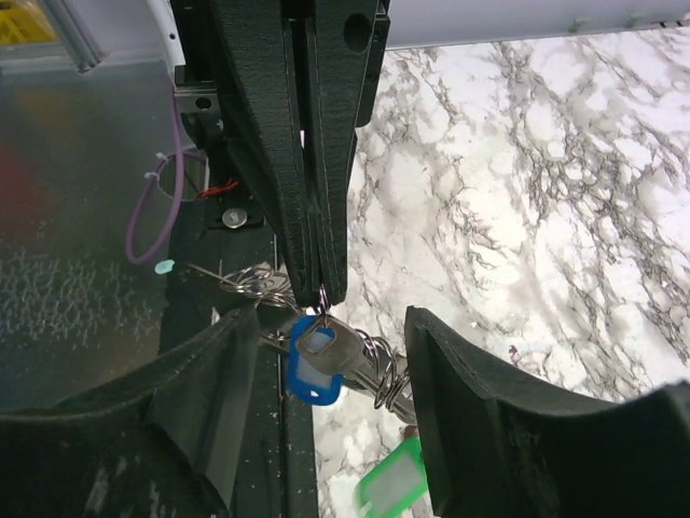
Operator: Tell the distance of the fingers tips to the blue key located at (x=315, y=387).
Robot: 1.0 inches
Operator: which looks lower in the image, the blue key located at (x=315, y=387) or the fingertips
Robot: the blue key located at (x=315, y=387)
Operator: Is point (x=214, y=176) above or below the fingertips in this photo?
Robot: above
